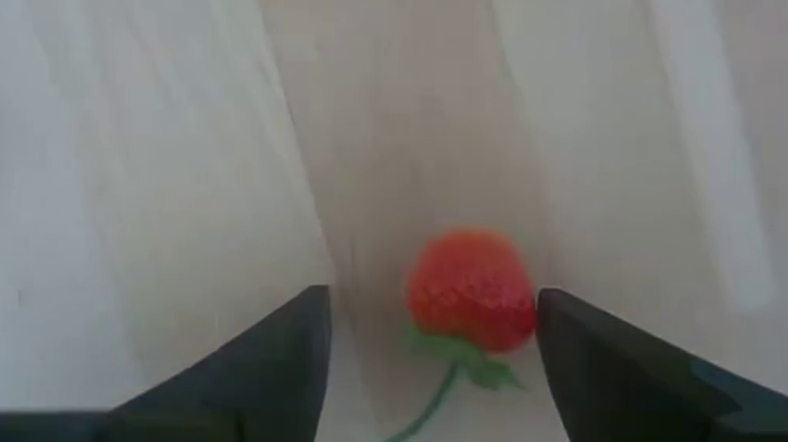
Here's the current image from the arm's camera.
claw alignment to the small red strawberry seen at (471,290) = 0.8 cm right, 1.0 cm up
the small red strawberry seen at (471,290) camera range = 10.4 cm
